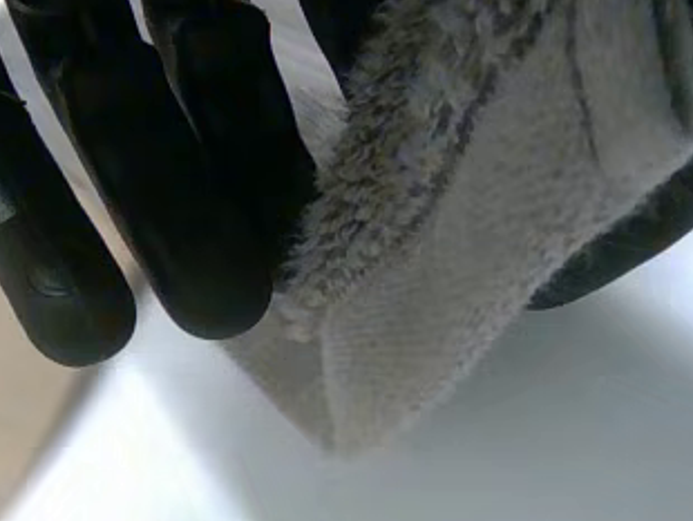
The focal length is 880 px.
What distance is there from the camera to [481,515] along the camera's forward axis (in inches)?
6.78

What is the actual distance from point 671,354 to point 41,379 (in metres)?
0.154

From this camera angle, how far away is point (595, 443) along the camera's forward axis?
6.69 inches

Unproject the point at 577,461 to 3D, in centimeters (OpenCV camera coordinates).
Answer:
(4.5, 3.9, 17.0)

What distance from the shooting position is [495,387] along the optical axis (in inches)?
7.21

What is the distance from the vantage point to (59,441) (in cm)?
22.0

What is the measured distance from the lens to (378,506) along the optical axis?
0.182 metres

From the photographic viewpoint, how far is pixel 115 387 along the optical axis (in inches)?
8.81

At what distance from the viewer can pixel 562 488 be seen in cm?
16.8

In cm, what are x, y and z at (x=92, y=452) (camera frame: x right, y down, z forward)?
(-6.4, 4.9, 21.7)

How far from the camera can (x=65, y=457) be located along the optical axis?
0.716ft

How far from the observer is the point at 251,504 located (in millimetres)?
194

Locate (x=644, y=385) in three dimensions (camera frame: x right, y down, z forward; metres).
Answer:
(0.058, 0.025, 0.172)
